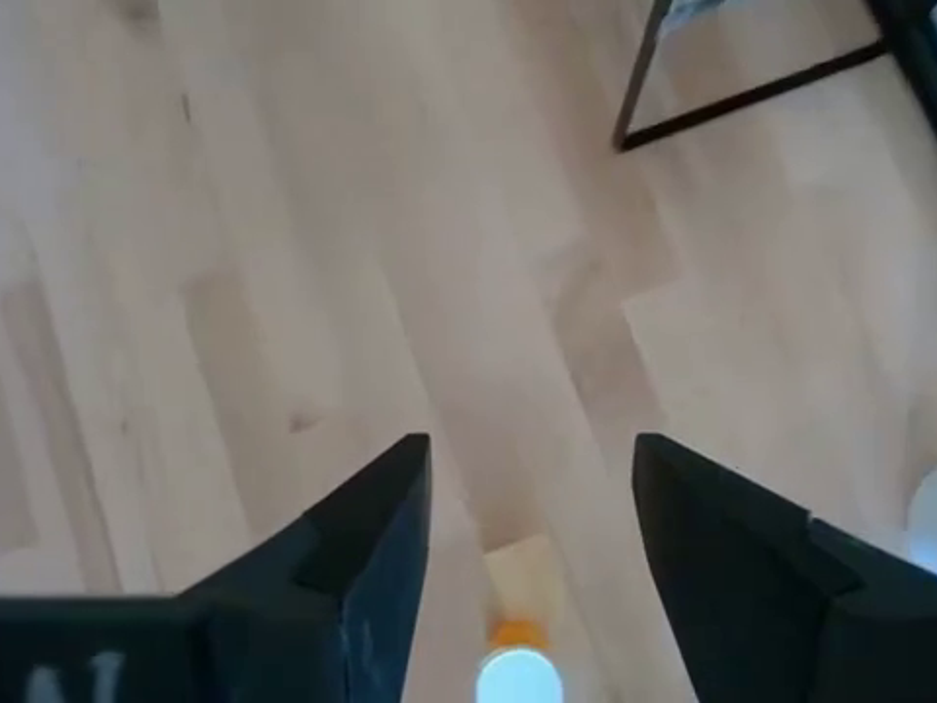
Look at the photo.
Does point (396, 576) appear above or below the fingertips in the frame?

Point (396, 576) appears below the fingertips in the frame.

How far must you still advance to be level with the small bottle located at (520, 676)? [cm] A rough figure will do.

Something like 16 centimetres.

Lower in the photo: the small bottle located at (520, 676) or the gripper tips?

The small bottle located at (520, 676) is lower in the photo.

